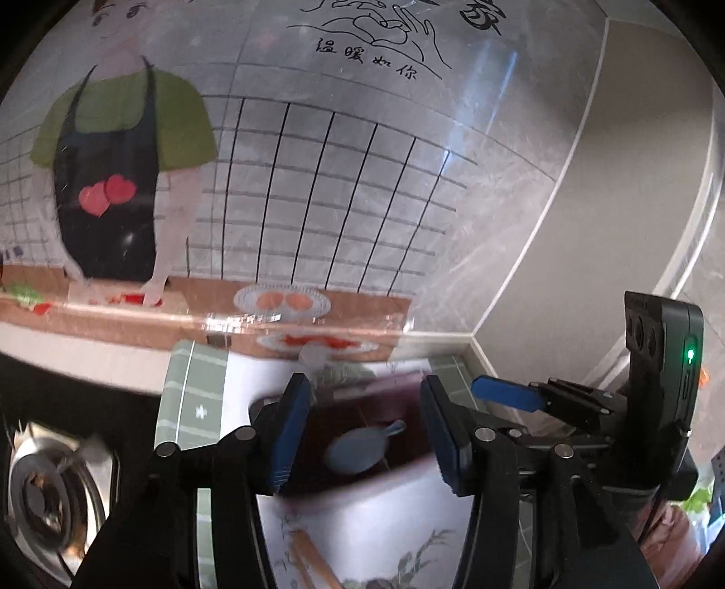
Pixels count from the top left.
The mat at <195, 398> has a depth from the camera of 0.263 m.
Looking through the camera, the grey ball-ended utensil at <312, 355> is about 0.360 m away.
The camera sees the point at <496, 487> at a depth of 0.052 m.
